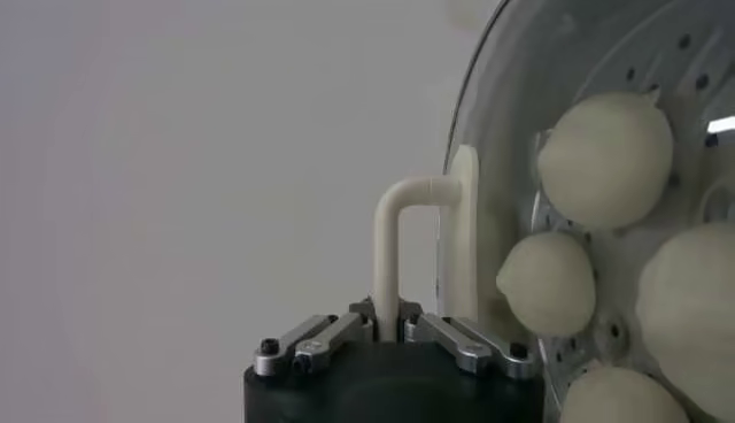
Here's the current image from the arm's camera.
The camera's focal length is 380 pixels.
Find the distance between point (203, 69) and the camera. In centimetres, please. approximately 51.7 cm
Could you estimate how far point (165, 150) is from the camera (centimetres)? approximately 52.0 cm
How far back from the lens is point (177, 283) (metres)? approximately 0.521 m
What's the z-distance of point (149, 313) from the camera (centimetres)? approximately 51.8 cm
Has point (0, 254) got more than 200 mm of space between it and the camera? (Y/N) Y
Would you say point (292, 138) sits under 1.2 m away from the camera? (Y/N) Y
